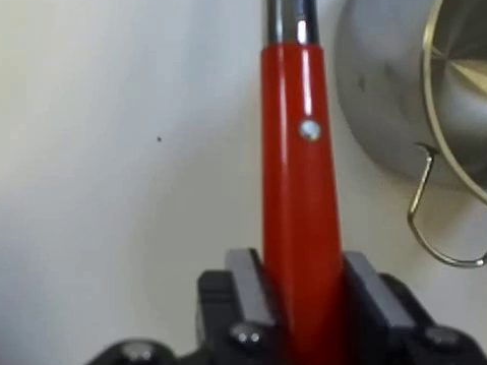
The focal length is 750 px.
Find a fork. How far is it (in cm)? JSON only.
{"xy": [294, 149], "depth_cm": 16.4}
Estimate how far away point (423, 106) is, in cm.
19.9
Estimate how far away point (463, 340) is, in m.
0.128
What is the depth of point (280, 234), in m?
0.160
